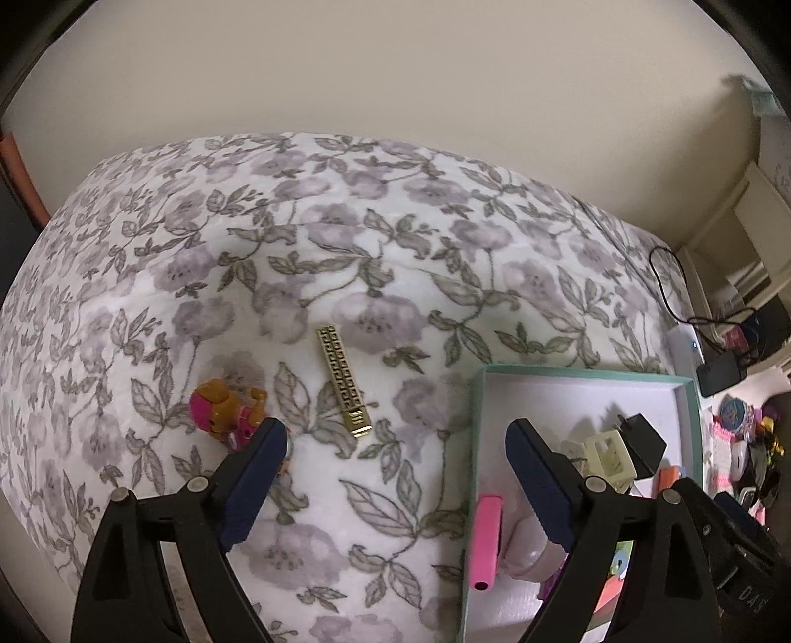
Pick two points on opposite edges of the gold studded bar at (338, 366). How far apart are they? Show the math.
Physical size ≈ 8.3 cm
Edges: (325, 326), (361, 436)
Apparent size = √((361 - 325)² + (436 - 326)²) = 116 px
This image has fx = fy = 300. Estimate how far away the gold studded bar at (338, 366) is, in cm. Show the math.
Depth = focal length · physical size / apparent size = 300 · 8.3 / 116 = 21.5 cm
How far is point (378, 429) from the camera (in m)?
0.210
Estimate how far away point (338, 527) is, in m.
0.178
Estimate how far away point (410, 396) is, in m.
0.222
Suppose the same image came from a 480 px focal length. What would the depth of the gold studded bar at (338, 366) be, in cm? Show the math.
Depth = focal length · physical size / apparent size = 480 · 8.3 / 116 = 34.3 cm
